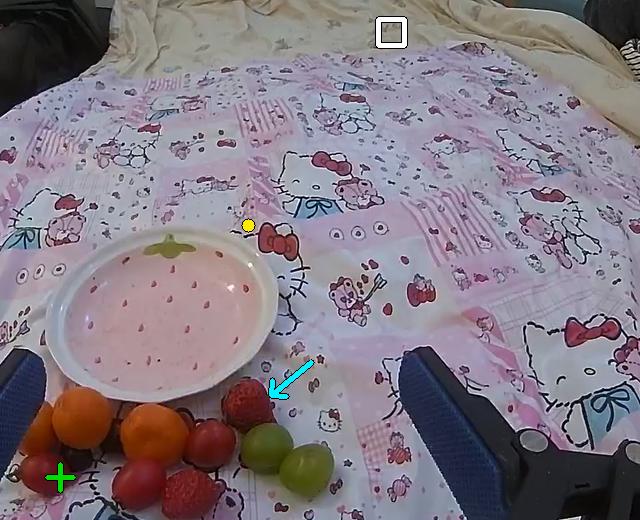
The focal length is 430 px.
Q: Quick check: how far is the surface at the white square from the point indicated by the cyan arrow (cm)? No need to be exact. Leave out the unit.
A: 109
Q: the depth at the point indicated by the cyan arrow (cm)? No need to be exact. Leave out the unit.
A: 30
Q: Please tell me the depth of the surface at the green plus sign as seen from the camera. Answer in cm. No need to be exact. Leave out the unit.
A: 21
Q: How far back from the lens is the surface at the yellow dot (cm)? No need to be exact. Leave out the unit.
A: 42
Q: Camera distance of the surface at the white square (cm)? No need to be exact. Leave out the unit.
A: 107
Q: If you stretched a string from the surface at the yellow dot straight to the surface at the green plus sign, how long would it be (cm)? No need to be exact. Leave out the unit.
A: 29
